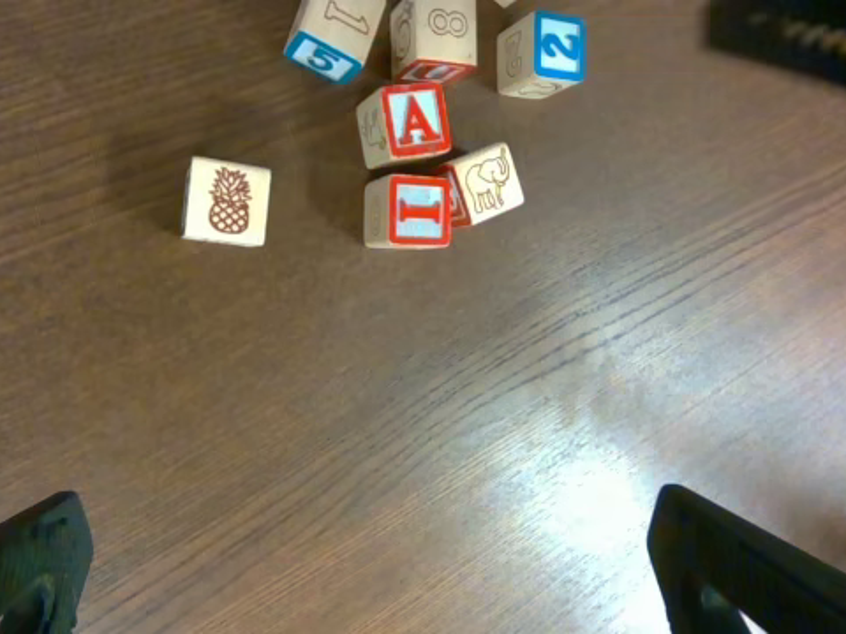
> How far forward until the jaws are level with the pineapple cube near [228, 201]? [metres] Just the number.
0.148
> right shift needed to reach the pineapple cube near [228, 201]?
no
